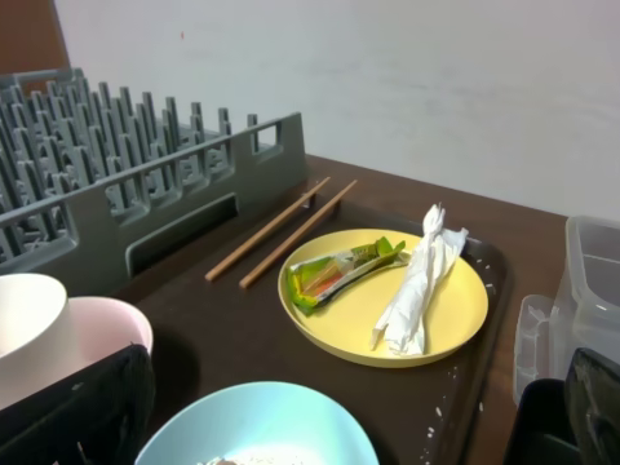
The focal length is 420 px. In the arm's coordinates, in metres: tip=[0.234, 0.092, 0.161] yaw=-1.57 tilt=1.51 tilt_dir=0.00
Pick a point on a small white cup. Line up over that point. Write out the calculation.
Small white cup: at (23, 361)
Spot straight below the gripper: below the picture
Error right in the picture ~ -0.160 m
Error up in the picture ~ 0.080 m
Picture right, in the arm's axes = (cos(yaw), sin(yaw)) = (cos(-1.57), sin(-1.57)) = (0.001, -1.000)
Picture up, in the arm's axes = (-sin(yaw), cos(yaw)) = (1.000, 0.001)
Move = error right * picture right + error up * picture up = -0.160 * (0.001, -1.000) + 0.080 * (1.000, 0.001) = (0.080, 0.160) m
New position = tip + move = (0.234, 0.092) + (0.080, 0.160) = (0.314, 0.252) m
Distance to move = sqrt(0.080**2 + 0.160**2) = 0.179 m
Lined up already (within 0.02 m)? 0.179 >= 0.02, so no
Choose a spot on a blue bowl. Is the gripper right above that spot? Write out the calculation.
Blue bowl: at (270, 413)
Spot straight below the gripper: below the picture
Error right in the picture ~ -0.046 m
Error up in the picture ~ 0.095 m
Picture right, in the arm's axes = (cos(yaw), sin(yaw)) = (cos(-1.57), sin(-1.57)) = (0.001, -1.000)
Picture up, in the arm's axes = (-sin(yaw), cos(yaw)) = (1.000, 0.001)
Move = error right * picture right + error up * picture up = -0.046 * (0.001, -1.000) + 0.095 * (1.000, 0.001) = (0.095, 0.046) m
New position = tip + move = (0.234, 0.092) + (0.095, 0.046) = (0.329, 0.138) m
Distance to move = sqrt(0.095**2 + 0.046**2) = 0.106 m
Lined up (within 0.02 m)? 0.106 >= 0.02, so no
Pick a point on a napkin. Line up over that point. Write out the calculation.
Napkin: at (437, 252)
Spot straight below the gripper: below the picture
Error right in the picture ~ 0.081 m
Error up in the picture ~ 0.283 m
Picture right, in the arm's axes = (cos(yaw), sin(yaw)) = (cos(-1.57), sin(-1.57)) = (0.001, -1.000)
Picture up, in the arm's axes = (-sin(yaw), cos(yaw)) = (1.000, 0.001)
Move = error right * picture right + error up * picture up = 0.081 * (0.001, -1.000) + 0.283 * (1.000, 0.001) = (0.283, -0.081) m
New position = tip + move = (0.234, 0.092) + (0.283, -0.081) = (0.517, 0.011) m
Distance to move = sqrt(0.283**2 + (-0.081)**2) = 0.294 m
Lined up already (within 0.02 m)? 0.294 >= 0.02, so no
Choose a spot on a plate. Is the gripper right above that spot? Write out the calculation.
Plate: at (336, 328)
Spot straight below the gripper: below the picture
Error right in the picture ~ -0.013 m
Error up in the picture ~ 0.198 m
Picture right, in the arm's axes = (cos(yaw), sin(yaw)) = (cos(-1.57), sin(-1.57)) = (0.001, -1.000)
Picture up, in the arm's axes = (-sin(yaw), cos(yaw)) = (1.000, 0.001)
Move = error right * picture right + error up * picture up = -0.013 * (0.001, -1.000) + 0.198 * (1.000, 0.001) = (0.198, 0.013) m
New position = tip + move = (0.234, 0.092) + (0.198, 0.013) = (0.432, 0.105) m
Distance to move = sqrt(0.198**2 + 0.013**2) = 0.198 m
Lined up (within 0.02 m)? 0.198 >= 0.02, so no
